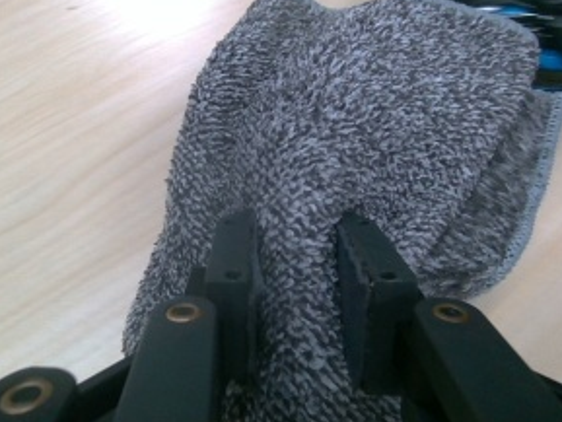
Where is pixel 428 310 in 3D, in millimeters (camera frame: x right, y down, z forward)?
(24, 16, 70)

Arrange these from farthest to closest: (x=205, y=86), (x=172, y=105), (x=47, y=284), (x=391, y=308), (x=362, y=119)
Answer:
1. (x=172, y=105)
2. (x=47, y=284)
3. (x=205, y=86)
4. (x=362, y=119)
5. (x=391, y=308)

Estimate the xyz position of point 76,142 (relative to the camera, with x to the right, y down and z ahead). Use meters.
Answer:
(-0.096, -0.032, 0.193)

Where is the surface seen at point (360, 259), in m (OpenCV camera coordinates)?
(0.014, 0.009, 0.076)

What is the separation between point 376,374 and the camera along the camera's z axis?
2.97 inches

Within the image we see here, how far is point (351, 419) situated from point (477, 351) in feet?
0.10

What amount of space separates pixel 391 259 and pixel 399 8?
0.08 metres

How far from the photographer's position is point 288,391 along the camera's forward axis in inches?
3.13

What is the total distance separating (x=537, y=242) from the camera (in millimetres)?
180

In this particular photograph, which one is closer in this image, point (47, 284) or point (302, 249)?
point (302, 249)

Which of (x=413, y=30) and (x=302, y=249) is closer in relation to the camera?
(x=302, y=249)

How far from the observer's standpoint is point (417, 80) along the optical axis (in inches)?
4.12

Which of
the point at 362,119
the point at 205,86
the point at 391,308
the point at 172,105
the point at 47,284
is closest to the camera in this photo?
the point at 391,308

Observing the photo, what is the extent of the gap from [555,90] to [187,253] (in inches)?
7.49

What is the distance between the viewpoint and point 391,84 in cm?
10.4

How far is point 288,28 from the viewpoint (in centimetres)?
13.7

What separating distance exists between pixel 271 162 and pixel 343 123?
0.02m

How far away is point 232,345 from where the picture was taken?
7.3 centimetres

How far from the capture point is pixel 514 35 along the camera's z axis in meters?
0.11

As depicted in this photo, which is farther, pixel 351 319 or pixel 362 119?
pixel 362 119

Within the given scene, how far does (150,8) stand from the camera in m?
0.23

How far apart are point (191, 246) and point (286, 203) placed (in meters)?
0.03

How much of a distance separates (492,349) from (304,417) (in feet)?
0.12
